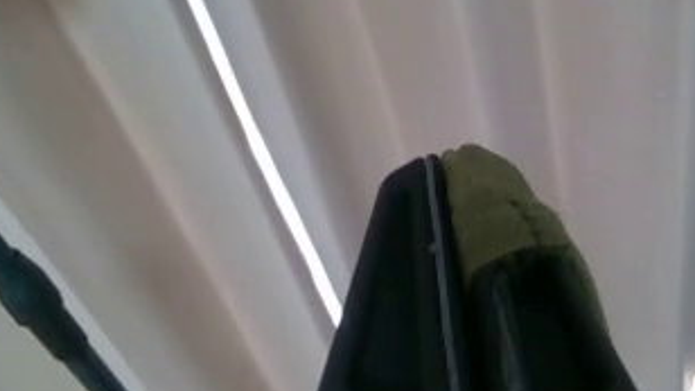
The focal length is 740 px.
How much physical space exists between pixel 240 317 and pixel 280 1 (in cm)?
42.4

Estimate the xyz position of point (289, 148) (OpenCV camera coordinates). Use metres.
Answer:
(-0.049, -0.042, 0.650)

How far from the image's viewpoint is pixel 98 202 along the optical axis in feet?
2.306

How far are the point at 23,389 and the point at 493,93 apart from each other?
60.0cm

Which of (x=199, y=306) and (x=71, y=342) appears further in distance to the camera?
(x=199, y=306)

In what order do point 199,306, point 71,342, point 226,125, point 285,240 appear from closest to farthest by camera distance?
point 71,342, point 226,125, point 285,240, point 199,306

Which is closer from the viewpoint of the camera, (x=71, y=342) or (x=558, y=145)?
(x=71, y=342)

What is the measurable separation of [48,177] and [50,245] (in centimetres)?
6.5

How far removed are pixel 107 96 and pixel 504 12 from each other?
352 mm

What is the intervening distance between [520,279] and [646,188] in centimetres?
73.7

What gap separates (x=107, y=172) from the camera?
701 millimetres

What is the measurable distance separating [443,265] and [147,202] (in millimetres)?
676

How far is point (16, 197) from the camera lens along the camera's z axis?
643mm

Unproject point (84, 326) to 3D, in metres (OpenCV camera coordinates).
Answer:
(-0.259, 0.129, 0.750)

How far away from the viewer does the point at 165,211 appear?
764mm

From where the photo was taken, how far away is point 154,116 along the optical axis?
2.160ft

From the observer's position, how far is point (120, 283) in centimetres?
75.6

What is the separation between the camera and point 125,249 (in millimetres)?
744

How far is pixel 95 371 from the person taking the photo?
0.563 meters

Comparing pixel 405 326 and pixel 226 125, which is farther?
pixel 226 125

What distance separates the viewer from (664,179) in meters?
0.763

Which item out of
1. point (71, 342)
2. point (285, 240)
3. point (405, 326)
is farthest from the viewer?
point (285, 240)

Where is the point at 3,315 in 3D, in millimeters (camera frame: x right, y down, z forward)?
(-347, 121, 771)
